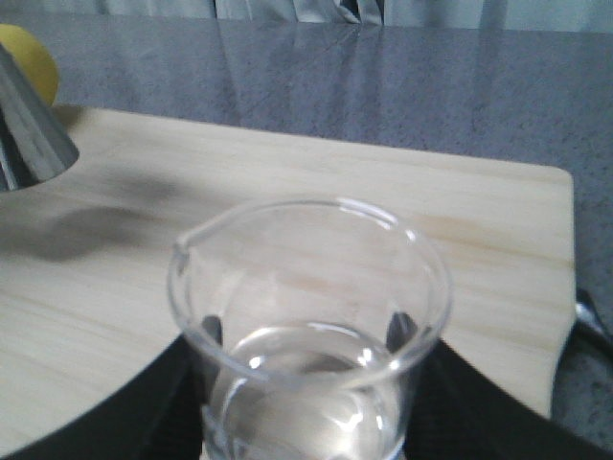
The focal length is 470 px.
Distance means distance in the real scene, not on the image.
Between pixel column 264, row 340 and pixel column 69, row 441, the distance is 0.069 meters.
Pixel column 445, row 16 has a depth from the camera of 0.529 meters.
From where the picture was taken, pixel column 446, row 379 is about 0.084 meters away.
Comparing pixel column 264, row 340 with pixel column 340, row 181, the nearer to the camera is pixel column 264, row 340.
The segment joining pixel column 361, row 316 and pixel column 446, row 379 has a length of 0.051 meters.
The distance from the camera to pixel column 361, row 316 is 0.134 meters.
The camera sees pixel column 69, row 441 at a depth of 0.066 meters.
